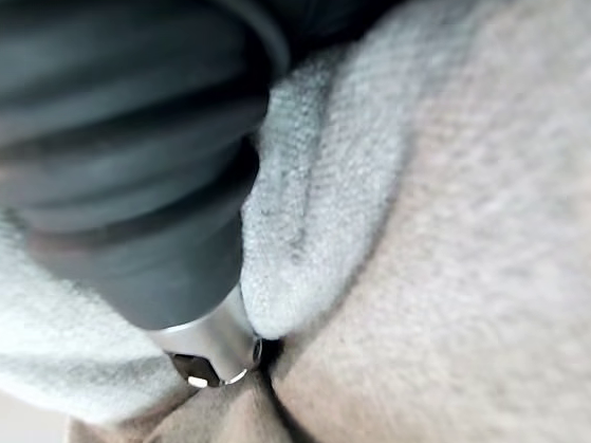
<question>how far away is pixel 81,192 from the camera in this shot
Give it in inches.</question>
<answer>Around 1.5 inches.</answer>
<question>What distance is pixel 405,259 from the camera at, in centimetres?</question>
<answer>The camera is 4.3 centimetres from pixel 405,259.</answer>
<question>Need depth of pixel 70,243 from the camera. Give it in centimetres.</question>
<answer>It's roughly 4.5 centimetres from the lens.</answer>
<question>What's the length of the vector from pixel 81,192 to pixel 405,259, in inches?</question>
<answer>~1.6 inches</answer>
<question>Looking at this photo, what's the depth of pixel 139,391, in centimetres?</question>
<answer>8.2 centimetres from the camera.</answer>
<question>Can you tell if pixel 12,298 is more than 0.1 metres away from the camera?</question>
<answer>nope</answer>
